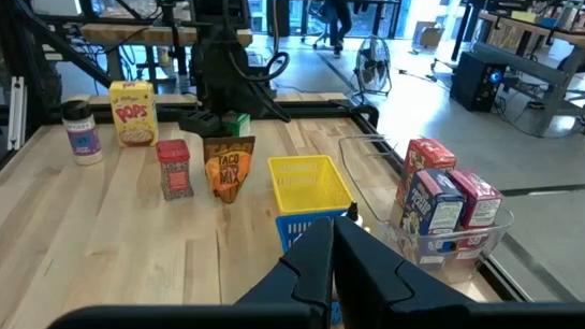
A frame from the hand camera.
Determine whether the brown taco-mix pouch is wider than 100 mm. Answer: nope
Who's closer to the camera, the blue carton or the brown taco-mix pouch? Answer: The nearer one is the blue carton.
